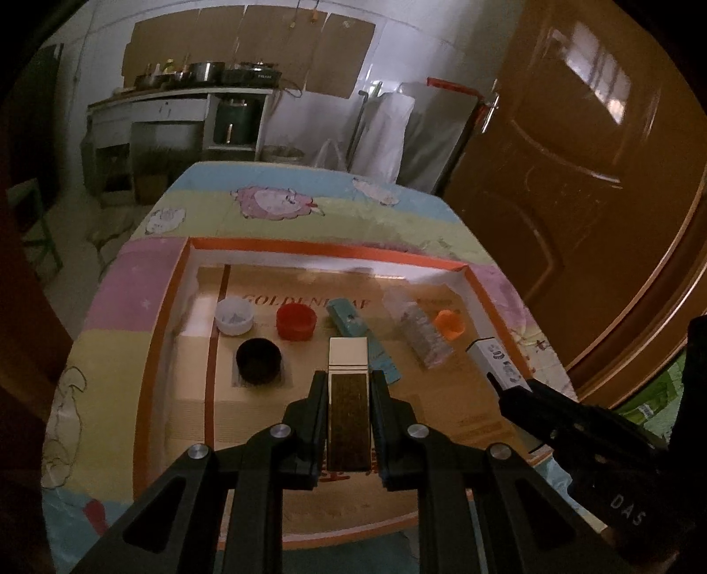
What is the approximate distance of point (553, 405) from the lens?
4.28 inches

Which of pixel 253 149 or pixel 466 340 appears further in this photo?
pixel 253 149

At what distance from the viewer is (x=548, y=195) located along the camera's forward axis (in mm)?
534

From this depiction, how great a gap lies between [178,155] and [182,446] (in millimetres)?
1870

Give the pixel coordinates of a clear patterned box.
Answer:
(420, 329)

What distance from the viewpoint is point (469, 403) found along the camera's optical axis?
204mm

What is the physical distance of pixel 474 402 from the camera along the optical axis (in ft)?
0.677

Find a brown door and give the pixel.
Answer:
(597, 177)

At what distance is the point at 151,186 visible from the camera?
123.1 centimetres

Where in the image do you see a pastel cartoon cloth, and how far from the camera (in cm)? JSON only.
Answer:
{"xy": [274, 203], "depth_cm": 34.3}

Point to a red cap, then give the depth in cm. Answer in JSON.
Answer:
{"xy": [296, 321], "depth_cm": 19.7}

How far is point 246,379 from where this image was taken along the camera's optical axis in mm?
164

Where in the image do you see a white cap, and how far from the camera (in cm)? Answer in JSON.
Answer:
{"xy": [234, 316], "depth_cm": 18.7}

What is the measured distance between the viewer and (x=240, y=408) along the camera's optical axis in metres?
0.154

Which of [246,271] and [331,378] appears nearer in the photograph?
[331,378]

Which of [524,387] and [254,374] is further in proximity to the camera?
[254,374]

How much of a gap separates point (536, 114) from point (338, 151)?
34.64 inches

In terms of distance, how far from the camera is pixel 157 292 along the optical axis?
0.634 feet

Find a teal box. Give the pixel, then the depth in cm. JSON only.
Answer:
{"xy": [354, 322], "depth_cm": 20.9}

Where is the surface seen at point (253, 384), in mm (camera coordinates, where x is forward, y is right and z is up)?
(167, -64, -50)

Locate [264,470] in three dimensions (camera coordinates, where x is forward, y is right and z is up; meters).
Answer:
(0.061, -0.023, -0.044)

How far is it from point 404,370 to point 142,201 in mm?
1892

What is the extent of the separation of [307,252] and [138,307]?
16.2cm
